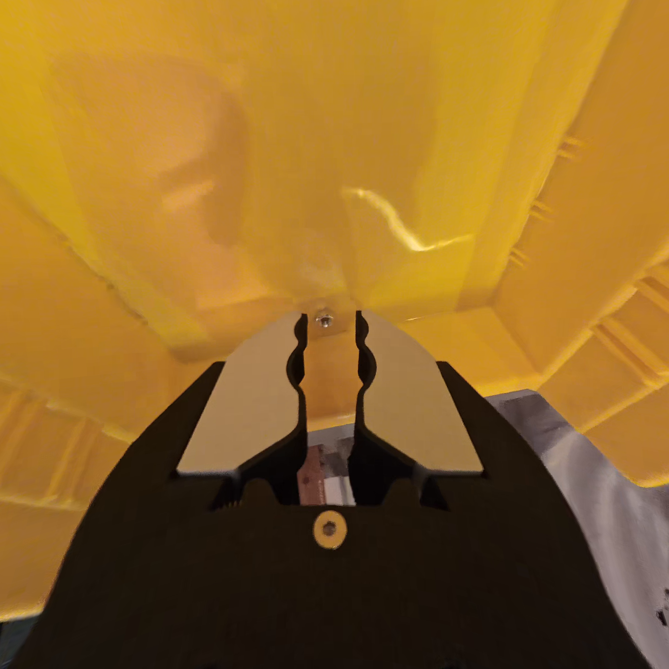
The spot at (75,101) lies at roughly 0.07 meters from the camera.
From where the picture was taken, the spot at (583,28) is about 0.08 meters away.
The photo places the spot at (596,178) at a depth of 0.09 meters.
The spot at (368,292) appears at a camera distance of 0.14 meters.
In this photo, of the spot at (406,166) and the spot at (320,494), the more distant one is the spot at (320,494).
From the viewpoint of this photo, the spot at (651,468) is 0.10 meters away.
